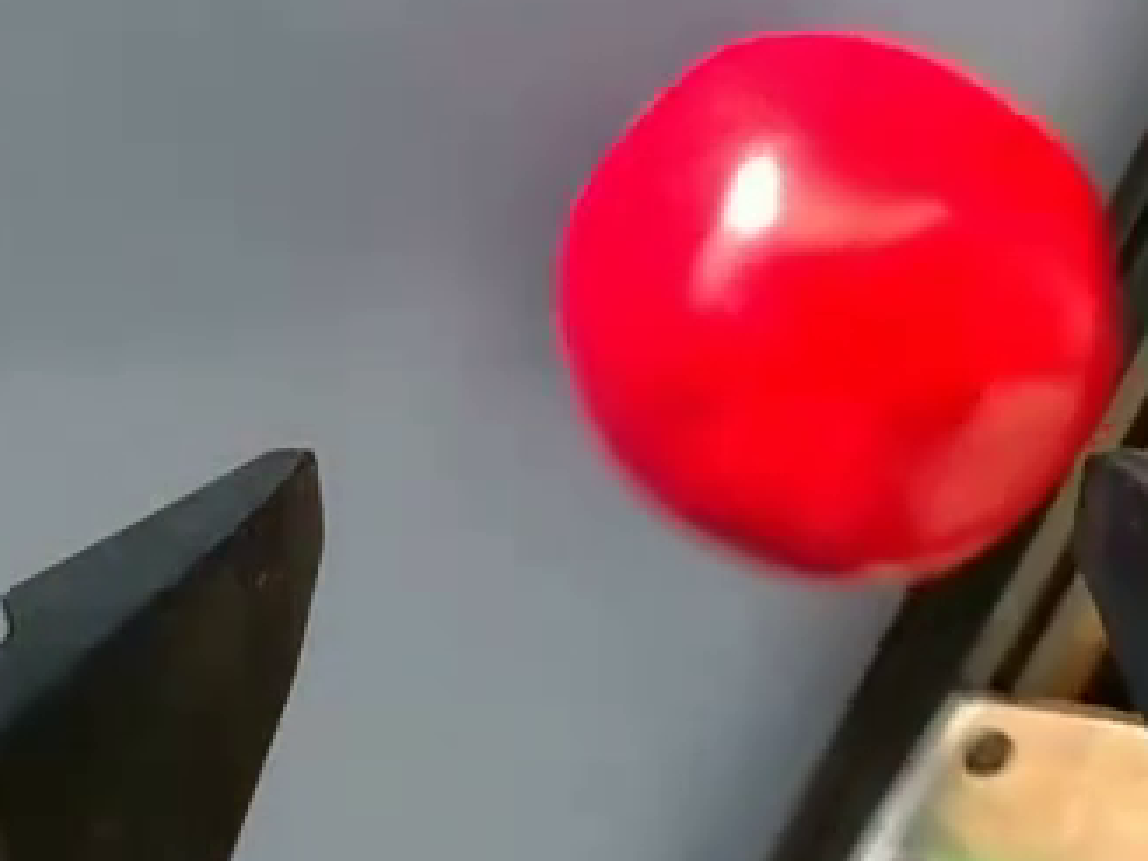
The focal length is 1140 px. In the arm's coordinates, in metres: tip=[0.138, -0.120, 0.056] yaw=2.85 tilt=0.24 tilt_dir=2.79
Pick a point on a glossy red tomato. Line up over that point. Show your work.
Glossy red tomato: pixel (841, 288)
Where the gripper would land: (668, 400)
Offset right in the image ≈ 0.019 m
Offset up in the image ≈ 0.014 m
Image right, in the arm's axes = (cos(yaw), sin(yaw)) = (cos(2.85), sin(2.85)) = (-0.958, 0.287)
Image up, in the arm's axes = (-sin(yaw), cos(yaw)) = (-0.287, -0.958)
Move = offset right × image right + offset up × image up = 0.019 × (-0.958, 0.287) + 0.014 × (-0.287, -0.958) = (-0.022, -0.008) m
Goal = tip + move = (0.138, -0.120) + (-0.022, -0.008) = (0.116, -0.128) m
Distance to move = √((-0.022)² + (-0.008)²) = 0.023 m
Lined up already (within 0.02 m)? 0.023 ≥ 0.02, so no
